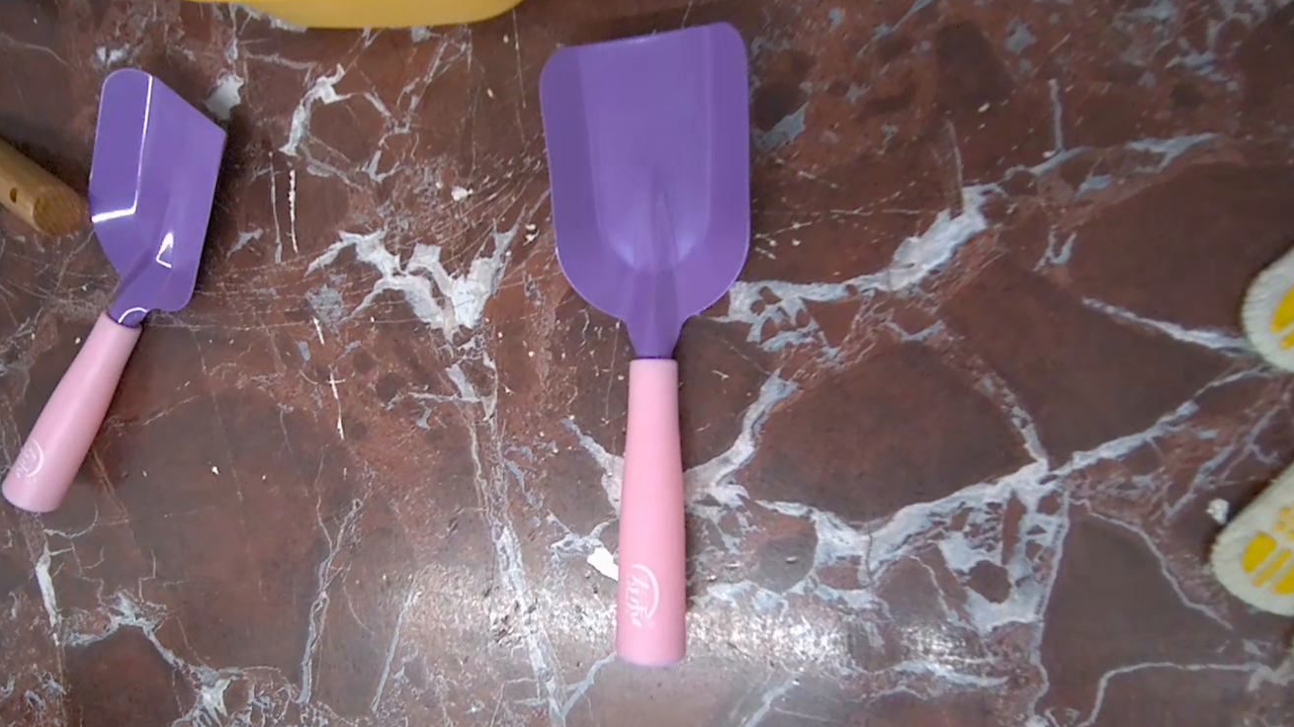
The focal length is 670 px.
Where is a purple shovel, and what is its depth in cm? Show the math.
Location: (159, 141)
Edges: (77, 472), (172, 91)
Size in pixels = √((172 - 77)² + (472 - 91)²) = 393 px
Real size ≈ 17.9 cm
Distance = focal length × real size / size in pixels = 670 × 17.9 / 393 = 30.5 cm
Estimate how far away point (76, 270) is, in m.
0.331
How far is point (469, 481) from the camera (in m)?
0.284
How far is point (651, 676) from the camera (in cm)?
27.2
